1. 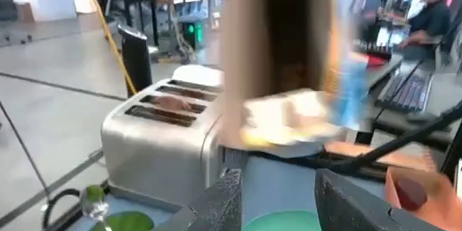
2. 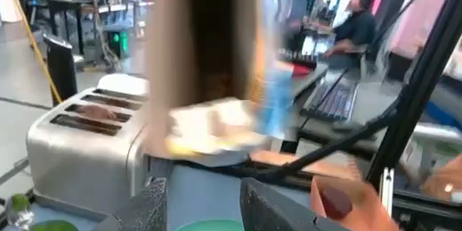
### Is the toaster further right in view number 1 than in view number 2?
Yes

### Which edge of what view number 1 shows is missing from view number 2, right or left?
Left

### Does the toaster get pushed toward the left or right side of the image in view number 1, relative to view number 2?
Right

